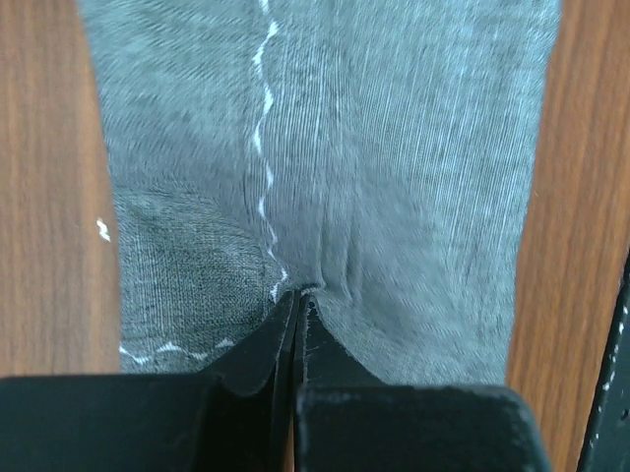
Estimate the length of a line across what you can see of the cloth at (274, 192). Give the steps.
True span ≈ 16.7 cm
Edges: (113, 192), (529, 192)
Span in the image = 529 − 113 = 416 px
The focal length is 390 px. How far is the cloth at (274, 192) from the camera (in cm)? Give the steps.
Distance = focal length × true span / span in the image = 390 × 16.7 / 416 = 15.7 cm
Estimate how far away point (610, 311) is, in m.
0.181
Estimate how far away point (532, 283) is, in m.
0.172
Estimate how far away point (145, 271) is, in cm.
14.3
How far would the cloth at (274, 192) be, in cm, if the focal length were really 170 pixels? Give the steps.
Distance = focal length × true span / span in the image = 170 × 16.7 / 416 = 6.8 cm
